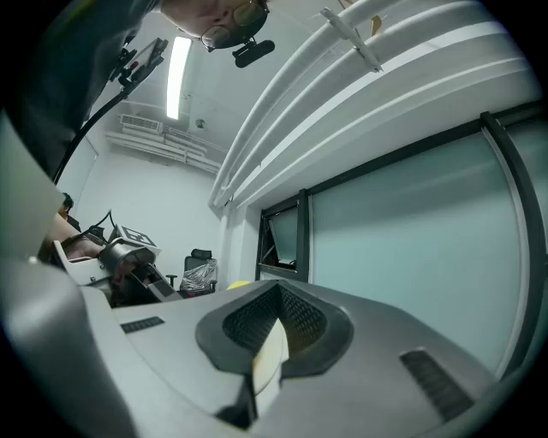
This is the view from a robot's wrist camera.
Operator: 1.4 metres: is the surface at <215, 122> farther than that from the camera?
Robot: yes
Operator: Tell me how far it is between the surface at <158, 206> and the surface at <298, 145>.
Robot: ~2.6 metres
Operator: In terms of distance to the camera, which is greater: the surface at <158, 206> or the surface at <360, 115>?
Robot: the surface at <158, 206>
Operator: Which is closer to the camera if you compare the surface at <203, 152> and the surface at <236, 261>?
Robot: the surface at <236, 261>
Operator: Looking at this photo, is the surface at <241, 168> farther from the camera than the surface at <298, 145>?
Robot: yes
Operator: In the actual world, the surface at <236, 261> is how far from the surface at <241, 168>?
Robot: ~1.3 metres
